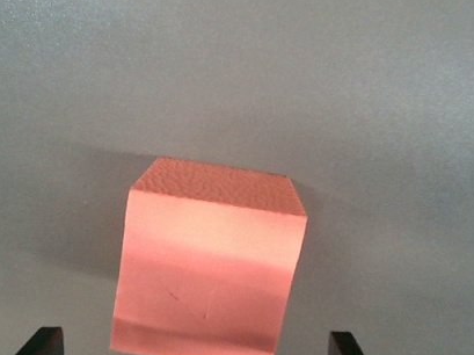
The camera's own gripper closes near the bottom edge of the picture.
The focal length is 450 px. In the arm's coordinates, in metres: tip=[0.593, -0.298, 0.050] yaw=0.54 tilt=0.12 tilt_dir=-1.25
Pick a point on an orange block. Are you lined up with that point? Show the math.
Orange block: pixel (214, 231)
Going straight down, the gripper lands at: (196, 353)
Error right in the picture ~ 0.008 m
Error up in the picture ~ 0.049 m
Picture right, in the arm's axes = (cos(yaw), sin(yaw)) = (cos(0.54), sin(0.54)) = (0.858, 0.514)
Picture up, in the arm's axes = (-sin(yaw), cos(yaw)) = (-0.514, 0.858)
Move = error right * picture right + error up * picture up = 0.008 * (0.858, 0.514) + 0.049 * (-0.514, 0.858) = (-0.018, 0.046) m
Goal = tip + move = (0.593, -0.298) + (-0.018, 0.046) = (0.575, -0.252) m
Length of the move = sqrt((-0.018)**2 + 0.046**2) = 0.049 m
Lined up (within 0.02 m)? 0.049 >= 0.02, so no
